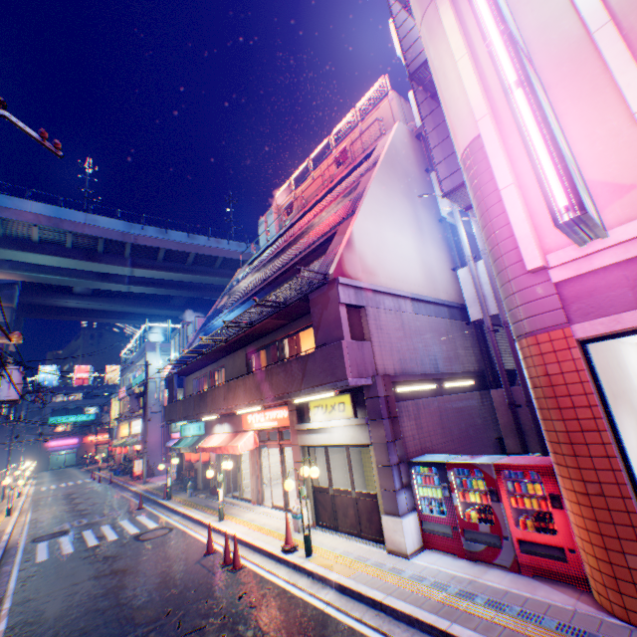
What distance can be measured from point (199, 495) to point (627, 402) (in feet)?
63.7

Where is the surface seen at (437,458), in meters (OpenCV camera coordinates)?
(3.08, 3.63, 8.26)

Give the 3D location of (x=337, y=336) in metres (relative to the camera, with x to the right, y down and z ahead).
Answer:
(0.55, 0.52, 9.05)

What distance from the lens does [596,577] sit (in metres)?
5.18

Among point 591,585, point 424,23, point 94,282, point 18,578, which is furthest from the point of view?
point 94,282

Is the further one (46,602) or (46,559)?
(46,559)

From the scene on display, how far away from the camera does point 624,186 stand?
516cm

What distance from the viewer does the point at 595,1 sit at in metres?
5.39

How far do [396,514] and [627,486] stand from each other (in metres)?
4.80

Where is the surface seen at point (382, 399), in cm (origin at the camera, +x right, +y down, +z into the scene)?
(177, 224, 880)

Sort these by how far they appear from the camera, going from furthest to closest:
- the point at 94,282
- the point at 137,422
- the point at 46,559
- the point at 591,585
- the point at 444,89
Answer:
the point at 94,282, the point at 137,422, the point at 46,559, the point at 444,89, the point at 591,585

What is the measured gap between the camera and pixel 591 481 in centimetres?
517

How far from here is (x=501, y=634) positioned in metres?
4.89

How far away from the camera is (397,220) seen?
1265 centimetres

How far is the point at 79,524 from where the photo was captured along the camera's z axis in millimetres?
16172

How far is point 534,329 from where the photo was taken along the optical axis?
598 cm

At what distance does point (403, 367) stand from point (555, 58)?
25.7 feet

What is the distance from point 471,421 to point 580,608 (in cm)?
656

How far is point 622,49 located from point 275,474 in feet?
69.5

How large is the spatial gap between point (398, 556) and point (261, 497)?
8383 millimetres

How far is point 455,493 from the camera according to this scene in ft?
24.6

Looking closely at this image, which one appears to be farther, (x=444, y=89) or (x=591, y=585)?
(x=444, y=89)

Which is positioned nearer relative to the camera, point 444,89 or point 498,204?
point 498,204
